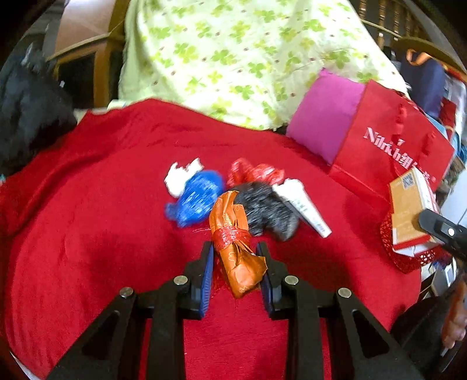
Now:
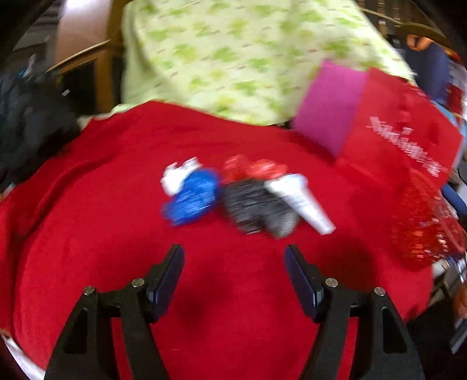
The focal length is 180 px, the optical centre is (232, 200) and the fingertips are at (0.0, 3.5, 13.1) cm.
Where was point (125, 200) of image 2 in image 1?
[126, 198]
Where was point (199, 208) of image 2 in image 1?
[207, 210]
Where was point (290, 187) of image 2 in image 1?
[294, 192]
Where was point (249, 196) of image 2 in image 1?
[253, 200]
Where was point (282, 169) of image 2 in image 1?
[283, 174]
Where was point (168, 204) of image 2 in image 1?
[175, 205]
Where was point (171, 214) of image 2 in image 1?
[178, 215]
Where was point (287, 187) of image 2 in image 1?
[291, 192]
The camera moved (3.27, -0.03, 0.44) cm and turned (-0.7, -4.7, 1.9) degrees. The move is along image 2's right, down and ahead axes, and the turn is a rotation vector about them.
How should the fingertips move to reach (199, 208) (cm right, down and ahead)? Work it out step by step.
Same point in image 1: (207, 210)
Lens distortion: small
With the camera's turn undone = (207, 210) rotated by (0.7, 4.7, -1.9) degrees = (222, 208)
Parallax in x = 222 − 199 = 23 px
Pixels from centre = 222 − 232 = -10 px
Depth = (focal length × move right − pixels from centre × move ahead) ÷ parallax = (180 × 3.27 − (-10) × 0.44) ÷ 23 = (588.6 − (-4.4)) ÷ 23 = 593 ÷ 23 = 25.8 cm
Right of the camera = (x − centre x) × depth ÷ focal length = (199 − 232) × 25.8 ÷ 180 = -4.7 cm
Down from the camera = (y − centre y) × depth ÷ focal length = (208 − 200) × 25.8 ÷ 180 = 1.1 cm
From the fingertips = (right, down, depth) − fingertips = (-4.7, 1.1, 25.8) − (0.0, 3.5, 13.1) = (-4.7, -2.4, 12.7) cm
Between the fingers? no
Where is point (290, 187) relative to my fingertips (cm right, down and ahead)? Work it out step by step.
Same point in image 1: (294, 192)
Lens distortion: small
With the camera's turn undone = (294, 192) rotated by (0.7, 4.7, -1.9) degrees = (311, 187)
Parallax in x = 311 − 290 = 21 px
Pixels from centre = 311 − 232 = 79 px
Depth = (focal length × move right − pixels from centre × move ahead) ÷ parallax = (180 × 3.27 − 79 × 0.44) ÷ 21 = (588.6 − 34.76) ÷ 21 = 553.84 ÷ 21 = 26.4 cm
Right of the camera ≈ 8.8 cm
Down from the camera ≈ -2.0 cm
From the fingertips = (right, down, depth) − fingertips = (8.8, -2.0, 26.4) − (0.0, 3.5, 13.1) = (8.8, -5.5, 13.3) cm
Between the fingers? no
